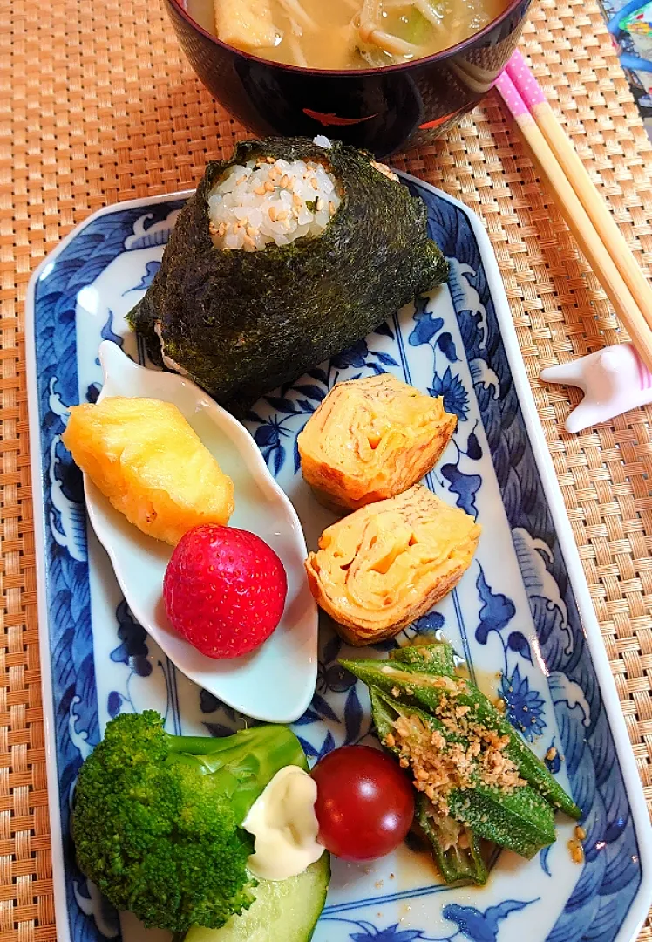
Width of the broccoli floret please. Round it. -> ~0.05 metres.
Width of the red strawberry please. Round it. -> ~0.03 metres.
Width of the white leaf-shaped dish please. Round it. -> ~0.05 metres.
